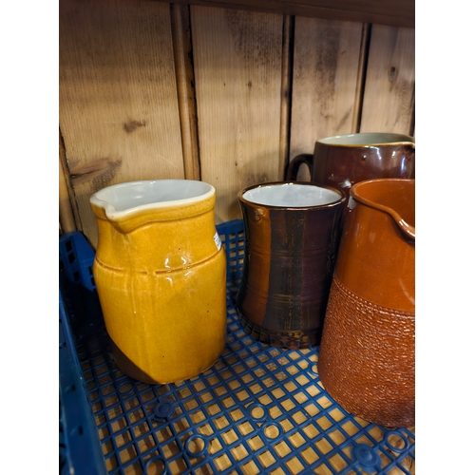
[request] Work out how far the yellow glazed jug seen at (161, 276) is from the camera's viewpoint. (Unit: m)
[reply] 0.38 meters.
[request] depth of the point at (399, 151)
(Unit: m)
[reply] 0.44 meters.
[request] Say which is more distant from the camera: the point at (187, 227) or the point at (97, 341).
[reply] The point at (97, 341).
[request] Estimate depth: the stoneware jug seen at (373, 306). (Unit: m)
[reply] 0.35 meters.
[request] how far is it the stoneware jug seen at (373, 306) to the yellow glazed jug seen at (161, 276)
(Unit: m)
[reply] 0.16 meters.
[request] What distance separates the point at (372, 275) from the camera in m?
[reply] 0.34 meters.
